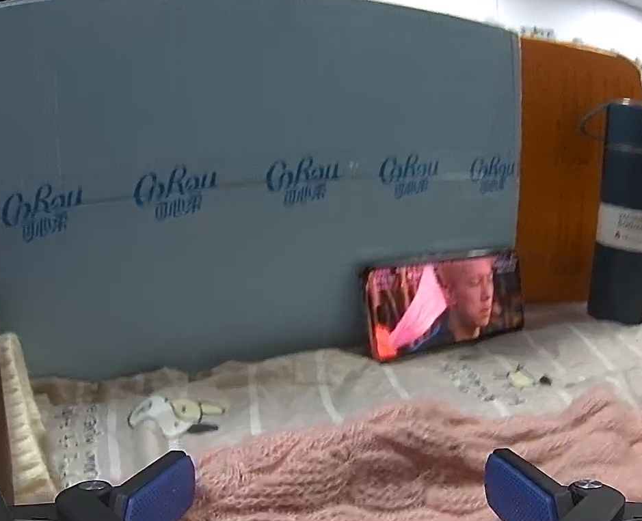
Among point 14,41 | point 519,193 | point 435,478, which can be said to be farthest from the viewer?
point 519,193

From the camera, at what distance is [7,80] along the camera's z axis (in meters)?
0.256

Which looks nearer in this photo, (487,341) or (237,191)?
(237,191)

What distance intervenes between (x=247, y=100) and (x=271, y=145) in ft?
0.113

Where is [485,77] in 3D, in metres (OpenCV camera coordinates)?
(0.135, -0.158, 0.394)

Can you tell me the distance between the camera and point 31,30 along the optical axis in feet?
0.836

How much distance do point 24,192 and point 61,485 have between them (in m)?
0.175

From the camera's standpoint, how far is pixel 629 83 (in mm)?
436

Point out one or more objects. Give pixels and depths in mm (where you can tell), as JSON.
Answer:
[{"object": "pink cable-knit sweater", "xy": [395, 491]}, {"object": "blue-grey box", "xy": [217, 184], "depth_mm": 325}, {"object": "printed bed sheet", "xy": [313, 389], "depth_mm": 322}]

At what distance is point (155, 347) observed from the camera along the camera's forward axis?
0.329m

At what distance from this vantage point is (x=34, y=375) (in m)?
0.297

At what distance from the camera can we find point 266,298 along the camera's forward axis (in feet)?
1.161

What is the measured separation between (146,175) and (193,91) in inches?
2.39

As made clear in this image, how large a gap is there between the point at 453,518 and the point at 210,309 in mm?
219

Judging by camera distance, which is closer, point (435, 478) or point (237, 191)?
point (435, 478)

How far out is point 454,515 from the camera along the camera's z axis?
176mm

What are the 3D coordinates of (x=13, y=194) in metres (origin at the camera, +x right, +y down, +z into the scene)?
(-0.189, -0.047, 0.272)

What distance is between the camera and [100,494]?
0.089 meters
